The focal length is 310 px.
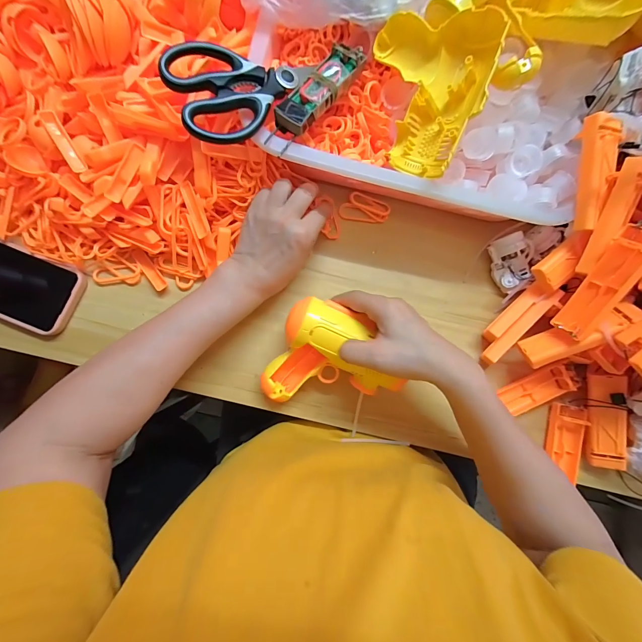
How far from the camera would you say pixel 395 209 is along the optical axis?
391 millimetres

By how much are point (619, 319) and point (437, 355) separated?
20.1cm

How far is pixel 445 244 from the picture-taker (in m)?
0.394

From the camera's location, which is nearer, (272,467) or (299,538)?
(299,538)

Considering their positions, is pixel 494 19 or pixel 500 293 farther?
pixel 500 293

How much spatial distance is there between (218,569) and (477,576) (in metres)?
0.157

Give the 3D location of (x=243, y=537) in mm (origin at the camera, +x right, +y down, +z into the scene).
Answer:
(-50, 138, 200)

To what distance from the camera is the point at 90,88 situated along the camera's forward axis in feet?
0.987

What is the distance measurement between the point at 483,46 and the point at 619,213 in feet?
0.652

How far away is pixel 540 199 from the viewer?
0.312 m

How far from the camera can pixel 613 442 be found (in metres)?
0.350

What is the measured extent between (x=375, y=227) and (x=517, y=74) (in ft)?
0.611

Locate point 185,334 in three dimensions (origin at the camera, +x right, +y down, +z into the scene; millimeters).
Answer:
(-129, 13, 296)

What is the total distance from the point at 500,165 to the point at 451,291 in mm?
145

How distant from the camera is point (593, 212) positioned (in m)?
0.304

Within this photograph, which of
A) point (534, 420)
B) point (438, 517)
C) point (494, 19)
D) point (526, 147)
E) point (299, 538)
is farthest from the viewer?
point (534, 420)

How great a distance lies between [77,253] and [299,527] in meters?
0.361

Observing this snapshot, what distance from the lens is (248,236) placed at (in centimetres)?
32.0

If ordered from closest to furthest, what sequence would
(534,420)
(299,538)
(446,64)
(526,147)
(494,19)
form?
(299,538)
(494,19)
(446,64)
(526,147)
(534,420)

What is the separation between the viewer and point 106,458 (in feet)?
0.879

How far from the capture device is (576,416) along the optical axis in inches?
14.38

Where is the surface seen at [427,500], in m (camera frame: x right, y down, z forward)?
(0.082, 0.139, 0.242)

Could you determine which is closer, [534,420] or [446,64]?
[446,64]
